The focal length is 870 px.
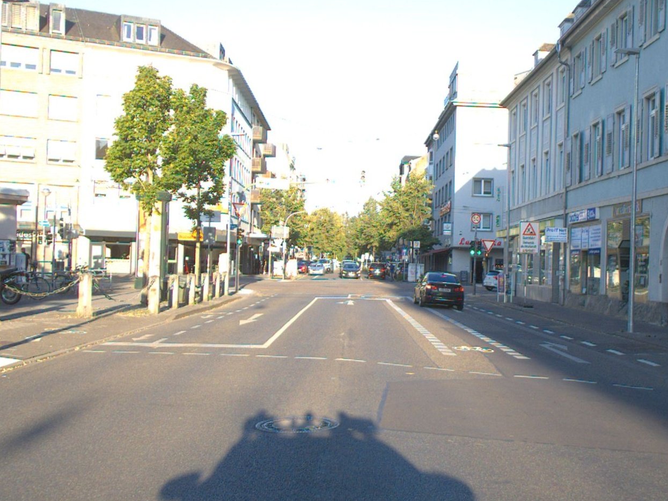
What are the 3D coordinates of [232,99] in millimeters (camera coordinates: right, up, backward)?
(-8298, 11747, -71363)

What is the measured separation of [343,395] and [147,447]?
318 centimetres

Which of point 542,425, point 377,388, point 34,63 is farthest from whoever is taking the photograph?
point 34,63

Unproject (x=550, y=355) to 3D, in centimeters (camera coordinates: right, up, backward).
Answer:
(407, -189, -1612)

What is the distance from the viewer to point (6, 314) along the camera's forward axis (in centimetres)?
2219

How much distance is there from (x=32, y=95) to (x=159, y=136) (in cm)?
4105

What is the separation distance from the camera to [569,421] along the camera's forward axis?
849 cm

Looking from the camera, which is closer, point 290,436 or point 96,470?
point 96,470

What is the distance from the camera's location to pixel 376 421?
27.1 feet

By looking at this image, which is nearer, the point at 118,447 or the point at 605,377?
the point at 118,447

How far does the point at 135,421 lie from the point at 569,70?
1305 inches

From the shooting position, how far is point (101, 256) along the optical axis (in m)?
66.0

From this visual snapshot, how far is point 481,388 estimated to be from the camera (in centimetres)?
1068

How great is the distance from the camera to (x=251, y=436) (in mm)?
7564

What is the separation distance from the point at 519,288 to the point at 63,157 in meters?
35.9

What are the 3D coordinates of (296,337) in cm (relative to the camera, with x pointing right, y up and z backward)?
(-77, -170, -1784)

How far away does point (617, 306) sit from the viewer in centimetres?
2998

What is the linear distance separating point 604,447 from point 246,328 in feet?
45.0

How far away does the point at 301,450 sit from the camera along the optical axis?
23.3 ft

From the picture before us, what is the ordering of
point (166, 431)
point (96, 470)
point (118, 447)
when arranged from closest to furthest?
point (96, 470) < point (118, 447) < point (166, 431)

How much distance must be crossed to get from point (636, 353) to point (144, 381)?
10.4 meters

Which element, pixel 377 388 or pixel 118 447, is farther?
pixel 377 388

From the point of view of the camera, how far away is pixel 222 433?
303 inches
